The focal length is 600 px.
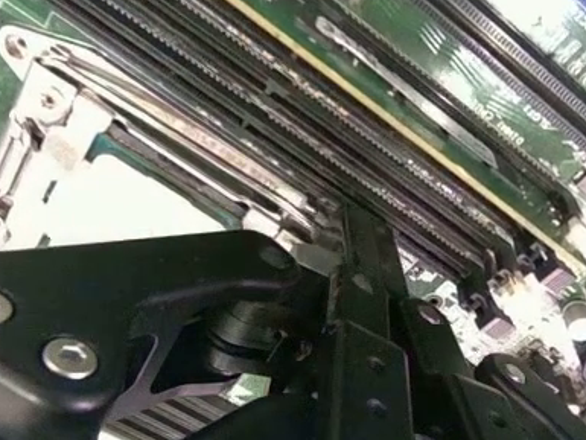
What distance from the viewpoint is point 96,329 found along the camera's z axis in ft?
0.252

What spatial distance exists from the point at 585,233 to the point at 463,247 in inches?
1.31

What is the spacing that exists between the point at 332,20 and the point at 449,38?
2.6 cm

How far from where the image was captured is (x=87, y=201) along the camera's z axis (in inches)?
6.39

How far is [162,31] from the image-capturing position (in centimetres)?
14.2

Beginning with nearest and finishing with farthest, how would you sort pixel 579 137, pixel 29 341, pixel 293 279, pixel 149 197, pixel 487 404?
1. pixel 29 341
2. pixel 487 404
3. pixel 293 279
4. pixel 579 137
5. pixel 149 197

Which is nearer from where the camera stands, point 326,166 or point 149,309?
point 149,309

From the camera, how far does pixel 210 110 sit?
151 mm

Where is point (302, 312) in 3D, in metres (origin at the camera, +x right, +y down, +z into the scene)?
(0.002, 0.018, 0.113)

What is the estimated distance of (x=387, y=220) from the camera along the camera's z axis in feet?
0.520

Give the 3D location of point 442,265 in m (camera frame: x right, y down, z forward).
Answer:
(0.041, 0.013, 0.164)

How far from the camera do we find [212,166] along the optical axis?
0.158m

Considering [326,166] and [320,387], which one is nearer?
[320,387]

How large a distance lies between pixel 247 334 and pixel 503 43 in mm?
81

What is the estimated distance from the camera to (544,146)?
0.147 m

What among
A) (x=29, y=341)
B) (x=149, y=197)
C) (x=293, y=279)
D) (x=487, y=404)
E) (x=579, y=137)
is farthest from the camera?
(x=149, y=197)

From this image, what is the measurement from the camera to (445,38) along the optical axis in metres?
0.137

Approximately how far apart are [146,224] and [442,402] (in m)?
0.098

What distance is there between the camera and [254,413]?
80 millimetres

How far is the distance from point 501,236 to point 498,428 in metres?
0.079

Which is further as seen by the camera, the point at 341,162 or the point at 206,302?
the point at 341,162

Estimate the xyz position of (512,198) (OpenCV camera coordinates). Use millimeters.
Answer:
(54, -5, 147)

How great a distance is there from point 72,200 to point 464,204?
10.3 centimetres
